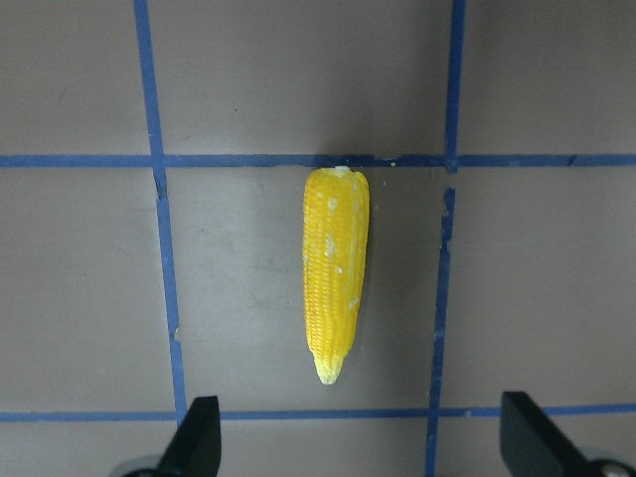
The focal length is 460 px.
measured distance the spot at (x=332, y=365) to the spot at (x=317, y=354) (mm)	16
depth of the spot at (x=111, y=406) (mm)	435
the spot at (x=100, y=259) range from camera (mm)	395
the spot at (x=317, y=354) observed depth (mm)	385
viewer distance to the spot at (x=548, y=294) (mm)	415
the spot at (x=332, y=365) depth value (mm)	387
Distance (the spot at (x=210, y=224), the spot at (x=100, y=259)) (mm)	100
